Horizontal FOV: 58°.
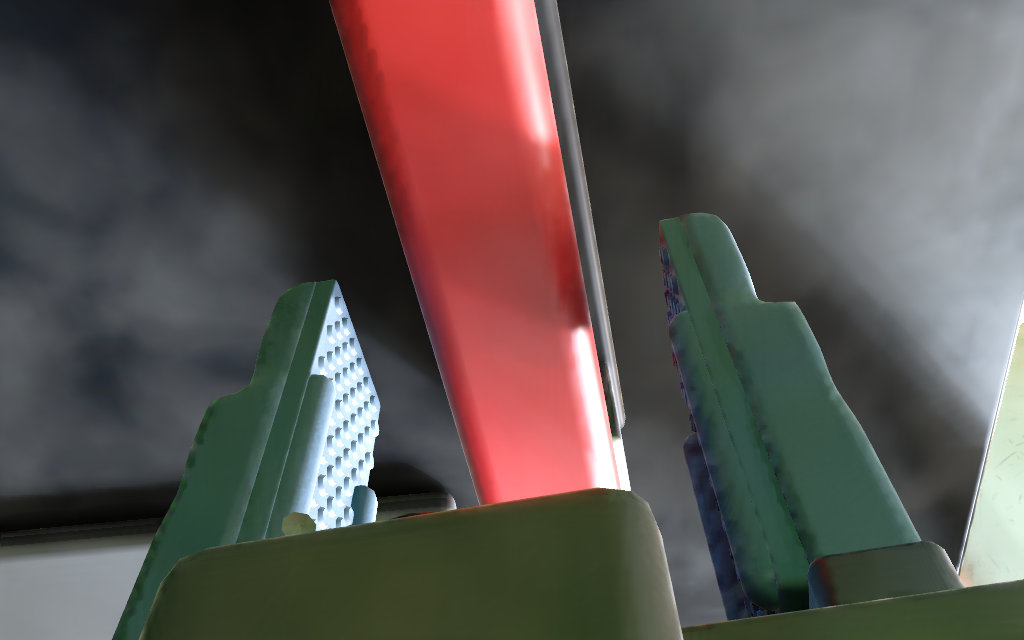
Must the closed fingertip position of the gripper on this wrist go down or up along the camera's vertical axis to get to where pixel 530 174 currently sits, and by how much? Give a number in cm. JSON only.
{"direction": "up", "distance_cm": 2.1}

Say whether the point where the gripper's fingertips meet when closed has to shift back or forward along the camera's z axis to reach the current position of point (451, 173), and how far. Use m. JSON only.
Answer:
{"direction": "back", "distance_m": 0.022}

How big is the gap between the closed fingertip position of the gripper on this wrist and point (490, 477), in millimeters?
32

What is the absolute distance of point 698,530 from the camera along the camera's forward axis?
0.26m

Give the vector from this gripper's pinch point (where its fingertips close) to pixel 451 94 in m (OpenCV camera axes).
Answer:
(-0.008, -0.031, -0.029)

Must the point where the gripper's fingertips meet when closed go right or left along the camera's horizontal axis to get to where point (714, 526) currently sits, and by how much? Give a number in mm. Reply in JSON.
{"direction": "right", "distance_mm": 27}

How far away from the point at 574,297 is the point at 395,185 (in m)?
0.04

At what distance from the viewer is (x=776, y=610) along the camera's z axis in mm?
89

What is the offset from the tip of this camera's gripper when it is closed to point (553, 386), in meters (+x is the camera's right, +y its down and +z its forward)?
(0.007, 0.012, 0.000)

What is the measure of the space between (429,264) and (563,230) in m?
0.02

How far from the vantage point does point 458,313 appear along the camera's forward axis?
0.491 feet

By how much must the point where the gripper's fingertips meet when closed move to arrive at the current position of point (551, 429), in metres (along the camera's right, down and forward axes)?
(0.007, 0.020, 0.005)

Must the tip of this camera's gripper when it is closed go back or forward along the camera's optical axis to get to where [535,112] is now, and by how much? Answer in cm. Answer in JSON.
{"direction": "back", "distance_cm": 2.6}

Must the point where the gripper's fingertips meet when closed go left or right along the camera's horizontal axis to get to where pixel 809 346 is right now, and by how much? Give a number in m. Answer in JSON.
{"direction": "right", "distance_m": 0.037}

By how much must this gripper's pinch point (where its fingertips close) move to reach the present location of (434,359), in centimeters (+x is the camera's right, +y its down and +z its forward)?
(-1.9, 1.0, 7.0)

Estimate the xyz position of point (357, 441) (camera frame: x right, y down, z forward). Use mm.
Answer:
(-25, 19, 146)

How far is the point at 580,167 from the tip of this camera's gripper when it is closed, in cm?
4.8

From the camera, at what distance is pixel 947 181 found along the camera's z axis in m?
0.20

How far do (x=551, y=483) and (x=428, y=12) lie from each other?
0.289 feet

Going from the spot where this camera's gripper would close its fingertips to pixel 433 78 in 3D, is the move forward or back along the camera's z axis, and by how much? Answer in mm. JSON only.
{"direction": "back", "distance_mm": 30}
